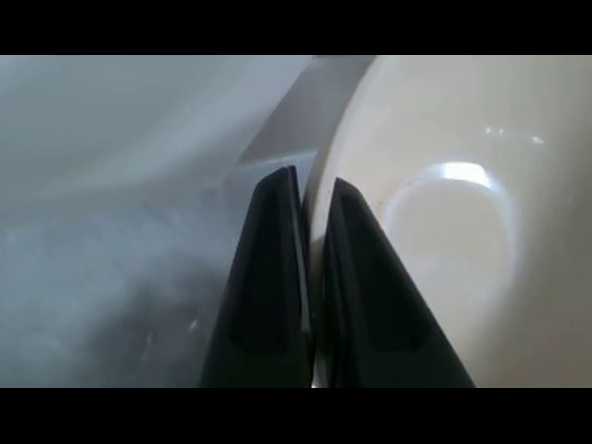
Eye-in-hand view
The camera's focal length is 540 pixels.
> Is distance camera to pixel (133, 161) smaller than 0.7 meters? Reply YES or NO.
YES.
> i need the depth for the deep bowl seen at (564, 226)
The deep bowl seen at (564, 226) sits about 0.182 meters away.
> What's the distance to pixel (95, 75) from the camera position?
Somewhere near 0.262 meters.
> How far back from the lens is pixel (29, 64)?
Maybe 0.228 meters.
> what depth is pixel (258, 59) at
Maybe 0.305 meters.
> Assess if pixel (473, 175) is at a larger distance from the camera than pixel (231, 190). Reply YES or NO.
NO.
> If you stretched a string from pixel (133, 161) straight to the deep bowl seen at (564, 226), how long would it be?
That's roughly 0.361 meters.
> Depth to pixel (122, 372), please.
Pixel (122, 372) sits about 0.711 meters away.
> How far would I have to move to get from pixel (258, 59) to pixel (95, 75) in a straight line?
roughly 0.092 meters
